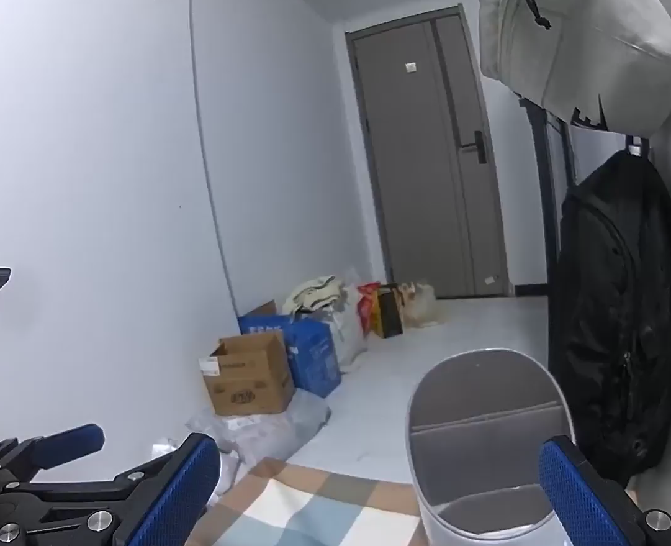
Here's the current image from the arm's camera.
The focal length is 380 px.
Question: Compute the depth difference, the spot at pixel (370,238) minus the spot at pixel (191,331).
(A) 1.4m
(B) 0.7m
Answer: A

Question: How much extra distance from the camera does the spot at pixel (418,27) have compared with the spot at pixel (300,336)?
(A) 0.2m
(B) 0.4m
(C) 0.8m
(D) 1.7m
Answer: C

Question: Depth reading at the spot at pixel (164,198)?
(A) 1.2m
(B) 0.2m
(C) 0.5m
Answer: A

Question: Depth reading at the spot at pixel (586,228)?
Answer: 0.4m.

Question: Find the depth of the spot at pixel (148,269).
(A) 2.3m
(B) 1.6m
(C) 1.1m
(D) 0.8m
Answer: C

